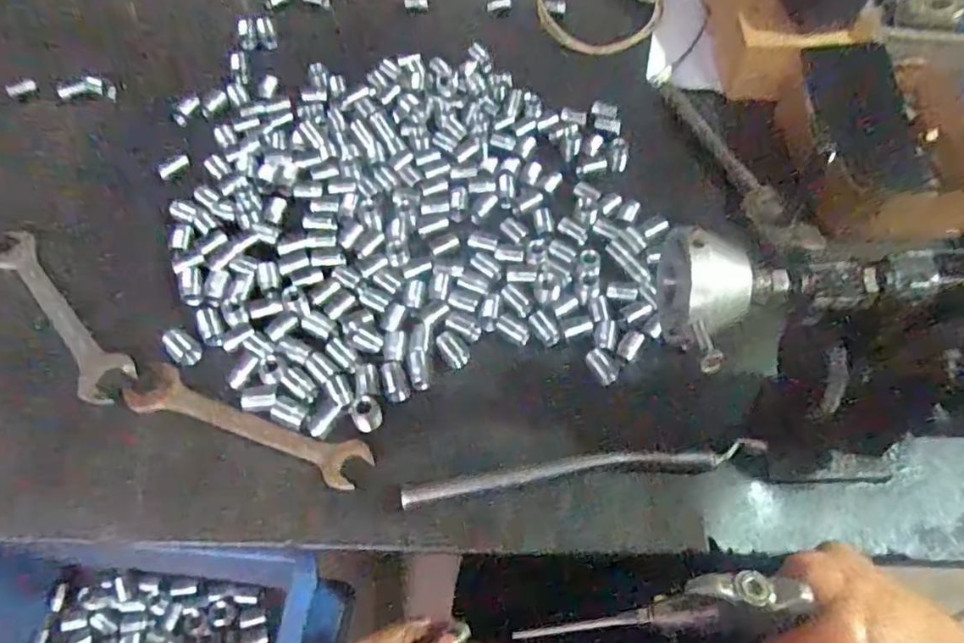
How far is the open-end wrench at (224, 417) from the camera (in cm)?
40.7
